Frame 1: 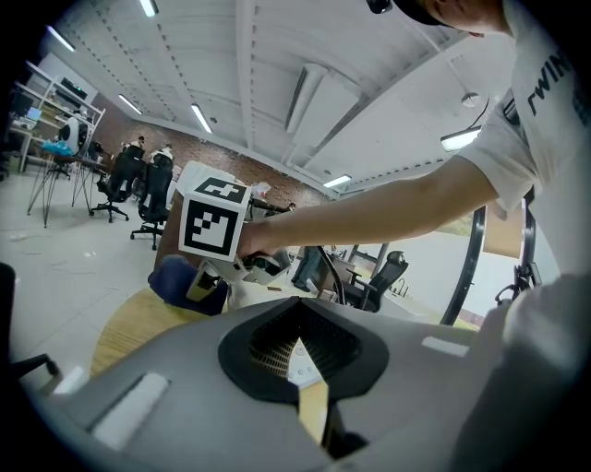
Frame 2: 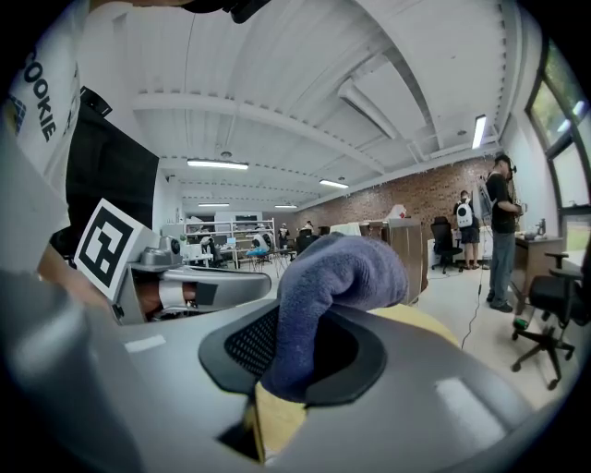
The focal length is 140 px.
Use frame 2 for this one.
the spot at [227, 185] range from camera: 4.10 m
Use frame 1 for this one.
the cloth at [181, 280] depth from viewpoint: 0.18 m
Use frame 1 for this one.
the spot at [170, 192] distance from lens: 2.87 m
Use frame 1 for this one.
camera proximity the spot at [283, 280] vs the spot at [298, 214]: the spot at [298, 214]
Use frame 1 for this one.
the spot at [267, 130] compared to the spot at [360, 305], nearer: the spot at [360, 305]
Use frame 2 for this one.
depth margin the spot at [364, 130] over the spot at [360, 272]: 2.06 m
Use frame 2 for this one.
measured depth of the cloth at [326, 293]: 0.07 m
